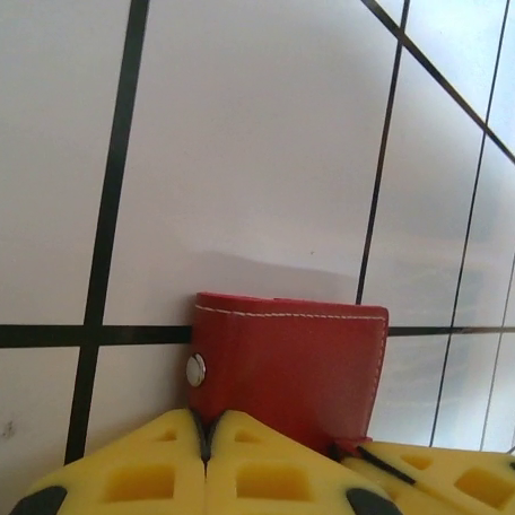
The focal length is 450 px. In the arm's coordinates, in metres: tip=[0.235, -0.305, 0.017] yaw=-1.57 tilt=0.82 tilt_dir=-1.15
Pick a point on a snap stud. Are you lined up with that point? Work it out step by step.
Snap stud: pixel (195, 369)
Where the gripper would land if it went straight down: (175, 420)
Offset right in the image ~ 0.001 m
Offset up in the image ~ 0.013 m
Image right, in the arm's axes = (cos(yaw), sin(yaw)) = (cos(-1.57), sin(-1.57)) = (0.001, -1.000)
Image up, in the arm's axes = (-sin(yaw), cos(yaw)) = (1.000, 0.001)
Move = offset right * image right + offset up * image up = 0.001 * (0.001, -1.000) + 0.013 * (1.000, 0.001) = (0.013, -0.001) m
Goal = tip + move = (0.235, -0.305) + (0.013, -0.001) = (0.248, -0.306) m
Distance to move = sqrt(0.013**2 + (-0.001)**2) = 0.013 m
Lined up (within 0.02 m)? 0.013 < 0.02, so yes
